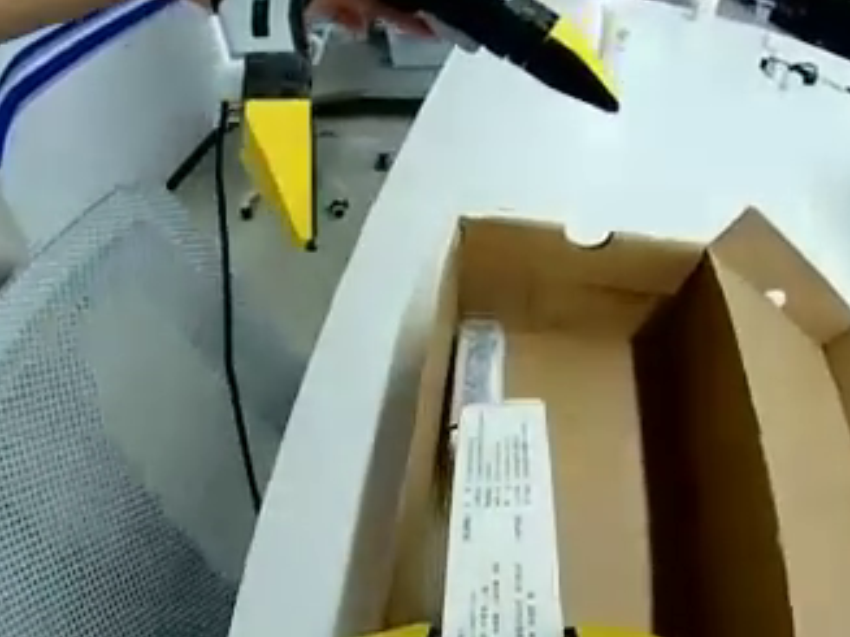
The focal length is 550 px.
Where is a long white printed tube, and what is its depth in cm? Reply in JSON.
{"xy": [500, 578], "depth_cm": 12.5}
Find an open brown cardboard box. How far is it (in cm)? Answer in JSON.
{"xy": [809, 526], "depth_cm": 22.1}
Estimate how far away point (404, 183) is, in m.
0.48
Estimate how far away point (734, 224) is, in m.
0.30
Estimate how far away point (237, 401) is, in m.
0.31
